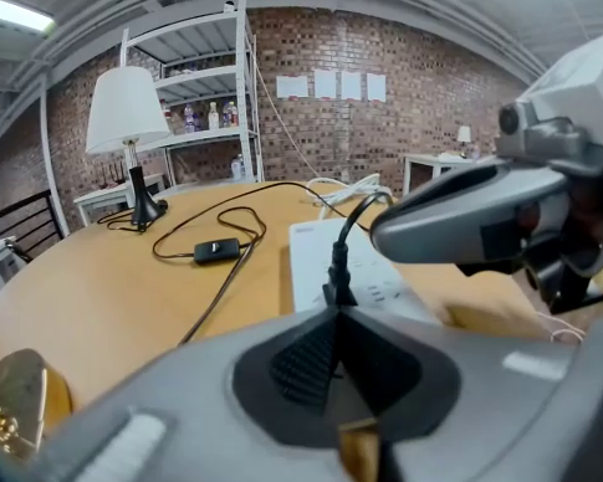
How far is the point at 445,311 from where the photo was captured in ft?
0.42

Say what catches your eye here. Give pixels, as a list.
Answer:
- black plug (336, 282)

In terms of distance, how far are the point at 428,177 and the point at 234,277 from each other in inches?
92.17

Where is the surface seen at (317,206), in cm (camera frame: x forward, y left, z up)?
(39.1, -3.4, 7.3)

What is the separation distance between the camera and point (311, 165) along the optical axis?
168.5cm

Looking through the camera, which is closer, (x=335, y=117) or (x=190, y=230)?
(x=190, y=230)

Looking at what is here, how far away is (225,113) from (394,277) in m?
1.47

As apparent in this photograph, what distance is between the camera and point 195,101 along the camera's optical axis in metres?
1.29

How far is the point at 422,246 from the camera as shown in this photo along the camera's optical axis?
0.07 meters

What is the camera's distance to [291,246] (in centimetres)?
20.4

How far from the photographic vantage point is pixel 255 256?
241mm

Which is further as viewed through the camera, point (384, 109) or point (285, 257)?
point (384, 109)

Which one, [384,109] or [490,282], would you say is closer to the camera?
[490,282]

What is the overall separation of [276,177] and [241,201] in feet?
4.45

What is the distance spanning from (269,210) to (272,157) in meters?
1.44

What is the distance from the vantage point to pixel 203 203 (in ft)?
1.60

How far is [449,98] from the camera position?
1343mm

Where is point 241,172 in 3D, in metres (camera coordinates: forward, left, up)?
(1.386, 0.480, 0.531)
